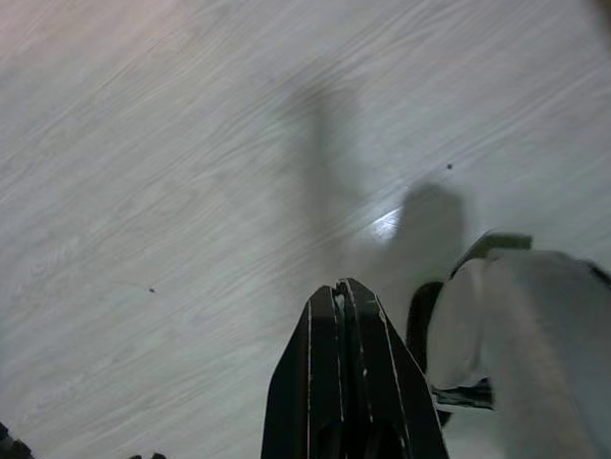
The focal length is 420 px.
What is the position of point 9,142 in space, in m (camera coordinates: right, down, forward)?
(-0.473, -0.139, 0.667)

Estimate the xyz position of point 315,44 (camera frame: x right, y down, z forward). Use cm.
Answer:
(1.3, -25.3, 56.8)

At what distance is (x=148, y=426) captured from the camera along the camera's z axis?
69.9 centimetres

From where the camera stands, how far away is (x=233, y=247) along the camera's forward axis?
60.2 cm

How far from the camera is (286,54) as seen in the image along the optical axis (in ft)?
1.889

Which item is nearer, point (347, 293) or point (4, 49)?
point (347, 293)

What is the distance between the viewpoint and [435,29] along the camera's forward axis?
53.9cm

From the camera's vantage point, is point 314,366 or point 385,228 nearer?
point 314,366

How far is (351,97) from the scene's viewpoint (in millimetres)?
563

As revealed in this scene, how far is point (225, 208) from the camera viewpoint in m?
0.600

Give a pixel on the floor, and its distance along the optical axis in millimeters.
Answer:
(134,142), 621 millimeters

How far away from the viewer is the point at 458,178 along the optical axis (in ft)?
1.782

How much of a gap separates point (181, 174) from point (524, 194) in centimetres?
47.1

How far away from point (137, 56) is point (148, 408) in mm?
562

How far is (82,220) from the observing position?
0.641 metres

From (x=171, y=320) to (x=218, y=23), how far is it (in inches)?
17.65

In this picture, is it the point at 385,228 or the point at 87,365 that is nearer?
the point at 385,228

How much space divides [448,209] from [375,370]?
510 mm
